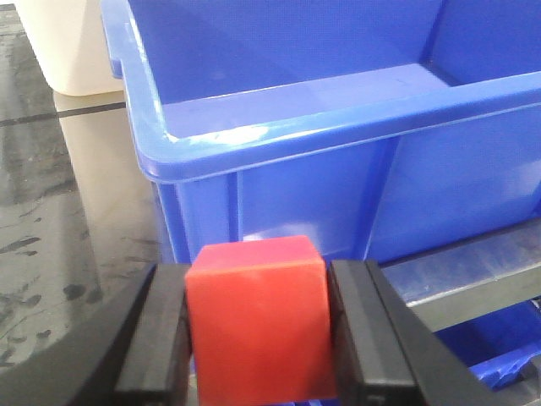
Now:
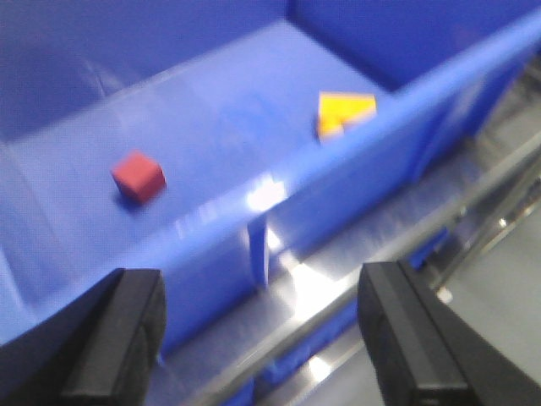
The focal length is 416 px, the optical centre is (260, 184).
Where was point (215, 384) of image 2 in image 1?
hidden
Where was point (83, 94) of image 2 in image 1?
[223, 81]
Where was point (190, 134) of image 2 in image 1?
hidden
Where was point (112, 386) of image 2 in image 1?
on the gripper
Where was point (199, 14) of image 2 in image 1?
[343, 37]
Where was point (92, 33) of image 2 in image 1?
[249, 27]
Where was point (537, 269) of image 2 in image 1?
out of view
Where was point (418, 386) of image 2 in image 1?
on the gripper
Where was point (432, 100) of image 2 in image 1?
out of view
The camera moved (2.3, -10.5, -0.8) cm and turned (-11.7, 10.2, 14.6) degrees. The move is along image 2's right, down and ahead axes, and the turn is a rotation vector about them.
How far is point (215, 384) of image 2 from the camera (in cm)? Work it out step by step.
In image 1: hidden, so can't triangulate
Estimated depth: about 31.6 cm
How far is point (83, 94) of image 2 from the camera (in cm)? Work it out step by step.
In image 1: (223, 81)
Lens distortion: small
With the camera's turn undone = (223, 81) rotated by (11.7, -10.2, -14.6) degrees = (101, 4)
Disparity in y = 4 - 94 = -90 px
Pixels from centre = 4 - 184 = -180 px
Depth = (focal length * move down - pixels from centre * move ahead) / disparity = (416 * (-10.5) - (-180) * (-0.8)) / (-90) = (-4368 - 144) / (-90) = -4512 / (-90) = 50.1 cm
